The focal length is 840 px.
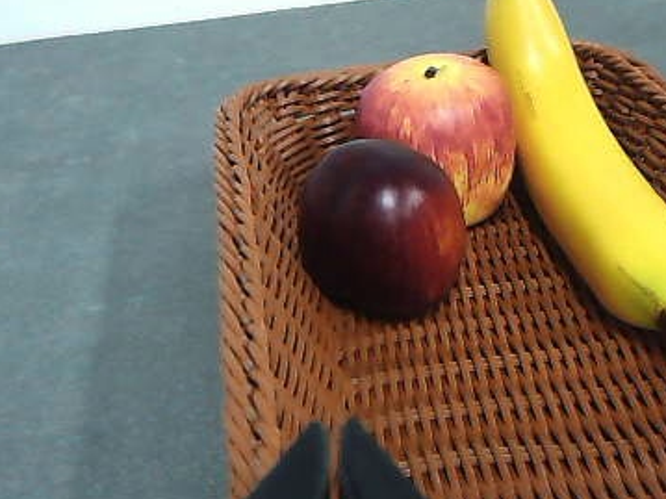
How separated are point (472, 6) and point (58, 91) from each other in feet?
1.073

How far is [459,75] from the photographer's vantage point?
344mm

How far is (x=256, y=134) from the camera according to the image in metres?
0.375

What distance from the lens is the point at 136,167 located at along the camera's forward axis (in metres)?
0.474

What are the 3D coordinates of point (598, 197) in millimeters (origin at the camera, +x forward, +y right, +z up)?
(315, 99, 19)

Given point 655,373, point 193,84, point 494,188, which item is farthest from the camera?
point 193,84

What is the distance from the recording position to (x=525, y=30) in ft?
1.193

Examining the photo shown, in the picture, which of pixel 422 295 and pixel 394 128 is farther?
pixel 394 128

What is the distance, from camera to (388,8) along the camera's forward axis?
690 millimetres

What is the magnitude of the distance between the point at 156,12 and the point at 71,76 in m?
0.113

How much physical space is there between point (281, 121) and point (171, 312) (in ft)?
0.352

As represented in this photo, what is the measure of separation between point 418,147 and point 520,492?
143 millimetres

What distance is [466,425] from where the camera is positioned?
277 mm

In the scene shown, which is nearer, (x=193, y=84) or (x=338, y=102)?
(x=338, y=102)

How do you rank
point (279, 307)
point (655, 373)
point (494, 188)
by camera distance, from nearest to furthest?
point (279, 307)
point (655, 373)
point (494, 188)

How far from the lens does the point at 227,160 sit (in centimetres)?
33.3

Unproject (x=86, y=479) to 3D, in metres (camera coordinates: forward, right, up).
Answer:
(0.281, -0.082, -0.076)

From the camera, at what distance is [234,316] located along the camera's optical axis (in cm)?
24.9

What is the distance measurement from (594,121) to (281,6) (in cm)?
41.2

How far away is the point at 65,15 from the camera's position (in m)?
0.676

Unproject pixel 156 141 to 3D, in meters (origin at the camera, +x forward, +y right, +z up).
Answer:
(0.502, -0.105, 0.064)

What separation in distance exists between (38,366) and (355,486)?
0.262 m
